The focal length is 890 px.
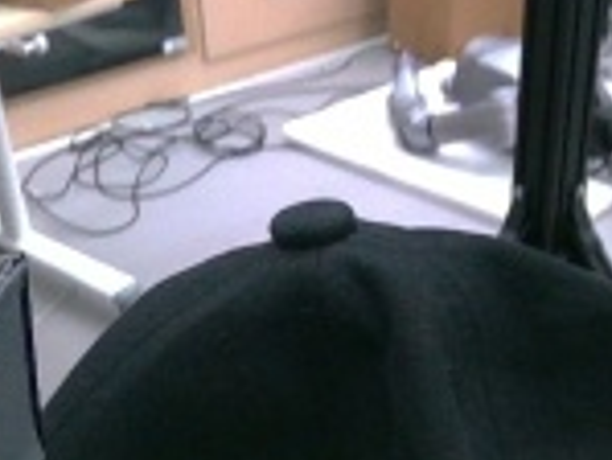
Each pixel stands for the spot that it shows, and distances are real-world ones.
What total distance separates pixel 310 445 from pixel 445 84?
2.396m

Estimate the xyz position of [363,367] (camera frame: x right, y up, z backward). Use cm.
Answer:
(0.9, -2.3, -14.7)

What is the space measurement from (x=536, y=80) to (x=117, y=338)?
1.166 meters

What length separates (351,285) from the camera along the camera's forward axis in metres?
0.153

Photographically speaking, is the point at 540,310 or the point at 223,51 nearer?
the point at 540,310

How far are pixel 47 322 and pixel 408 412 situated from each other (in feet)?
5.487

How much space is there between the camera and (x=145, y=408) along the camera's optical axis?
0.520ft

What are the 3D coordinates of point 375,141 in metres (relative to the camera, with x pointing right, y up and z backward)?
(0.179, 0.227, -2.328)

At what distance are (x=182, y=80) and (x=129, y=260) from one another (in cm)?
101.8

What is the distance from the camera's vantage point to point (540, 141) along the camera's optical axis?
1.288m

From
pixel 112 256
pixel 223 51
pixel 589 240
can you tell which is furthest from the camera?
pixel 223 51

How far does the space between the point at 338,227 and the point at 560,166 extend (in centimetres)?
118.3

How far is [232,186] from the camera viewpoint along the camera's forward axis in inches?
88.04

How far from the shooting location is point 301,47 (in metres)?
3.025

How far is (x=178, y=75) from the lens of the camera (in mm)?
2777

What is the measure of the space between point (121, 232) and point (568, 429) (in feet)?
6.399

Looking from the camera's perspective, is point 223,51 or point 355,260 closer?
point 355,260

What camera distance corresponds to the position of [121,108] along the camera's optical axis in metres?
2.691

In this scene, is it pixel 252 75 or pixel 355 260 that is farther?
pixel 252 75

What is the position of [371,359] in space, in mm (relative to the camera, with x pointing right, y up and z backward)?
(11, -21, -147)

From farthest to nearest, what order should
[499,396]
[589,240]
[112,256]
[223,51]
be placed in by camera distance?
1. [223,51]
2. [112,256]
3. [589,240]
4. [499,396]

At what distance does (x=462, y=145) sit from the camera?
2227 millimetres

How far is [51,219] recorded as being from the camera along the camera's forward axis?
6.954 feet
